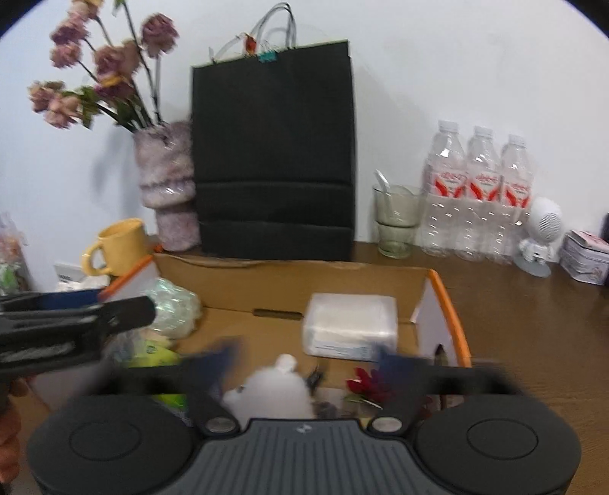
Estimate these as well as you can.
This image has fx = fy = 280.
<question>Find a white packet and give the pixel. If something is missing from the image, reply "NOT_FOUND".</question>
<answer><350, 326></answer>
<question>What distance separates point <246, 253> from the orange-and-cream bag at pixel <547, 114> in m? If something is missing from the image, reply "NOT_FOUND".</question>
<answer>NOT_FOUND</answer>
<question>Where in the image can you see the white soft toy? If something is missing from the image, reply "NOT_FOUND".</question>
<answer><272, 388></answer>
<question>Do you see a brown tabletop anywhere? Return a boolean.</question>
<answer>True</answer>
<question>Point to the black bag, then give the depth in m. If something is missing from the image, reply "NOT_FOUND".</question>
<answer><274, 152>, 0.367 m</answer>
